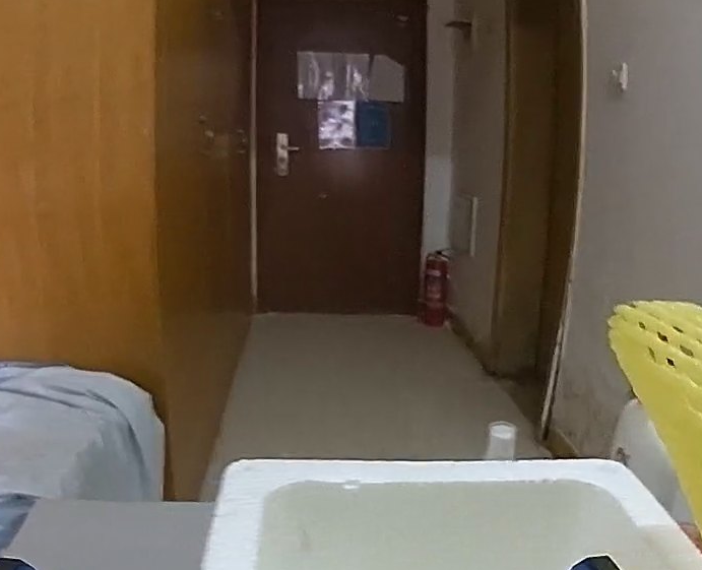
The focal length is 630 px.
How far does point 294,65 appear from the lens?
3.645m

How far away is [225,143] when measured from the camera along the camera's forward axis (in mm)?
2471

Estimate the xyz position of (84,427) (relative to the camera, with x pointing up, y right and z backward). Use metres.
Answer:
(-0.269, -0.520, -1.121)

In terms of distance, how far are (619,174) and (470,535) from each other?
1.772 m

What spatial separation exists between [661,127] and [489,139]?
5.178 ft

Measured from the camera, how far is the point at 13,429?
3.546 feet

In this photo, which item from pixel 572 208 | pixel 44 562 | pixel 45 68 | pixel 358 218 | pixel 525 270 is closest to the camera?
pixel 44 562

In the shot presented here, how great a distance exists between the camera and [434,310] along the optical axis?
377.7cm

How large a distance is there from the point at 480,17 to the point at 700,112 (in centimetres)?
205.6

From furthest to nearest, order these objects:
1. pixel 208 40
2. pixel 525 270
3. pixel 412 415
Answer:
pixel 525 270
pixel 412 415
pixel 208 40

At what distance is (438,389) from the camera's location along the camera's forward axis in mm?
2768

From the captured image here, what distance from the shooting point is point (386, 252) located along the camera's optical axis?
391.8cm

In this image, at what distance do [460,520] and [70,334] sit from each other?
4.201 feet

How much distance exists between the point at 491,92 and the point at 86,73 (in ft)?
7.366

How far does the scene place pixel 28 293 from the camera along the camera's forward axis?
1299mm

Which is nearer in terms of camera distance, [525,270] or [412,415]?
[412,415]

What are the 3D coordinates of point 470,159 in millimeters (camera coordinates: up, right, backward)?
(704, 662, -3375)

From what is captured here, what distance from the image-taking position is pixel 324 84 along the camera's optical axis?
144.93 inches

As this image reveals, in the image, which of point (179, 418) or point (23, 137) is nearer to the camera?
point (23, 137)

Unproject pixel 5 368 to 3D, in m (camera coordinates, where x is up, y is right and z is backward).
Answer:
(-0.174, -0.800, -1.287)

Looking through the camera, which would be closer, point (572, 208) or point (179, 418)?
point (179, 418)

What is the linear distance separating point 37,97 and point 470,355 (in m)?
2.544

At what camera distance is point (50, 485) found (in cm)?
94.4
